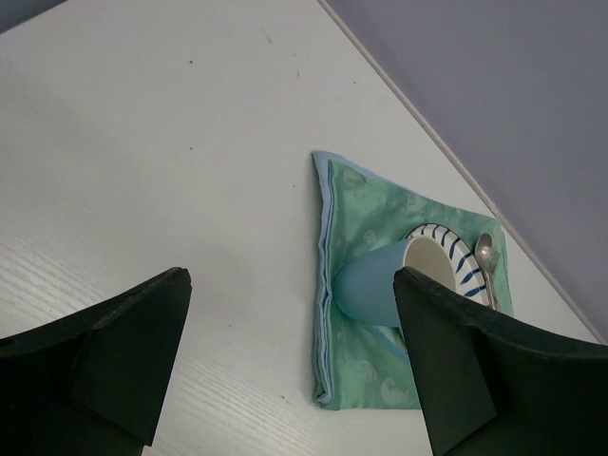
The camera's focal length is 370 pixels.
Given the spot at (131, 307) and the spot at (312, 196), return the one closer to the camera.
The spot at (131, 307)
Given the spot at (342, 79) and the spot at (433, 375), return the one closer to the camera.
The spot at (433, 375)
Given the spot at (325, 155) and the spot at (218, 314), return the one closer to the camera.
The spot at (218, 314)
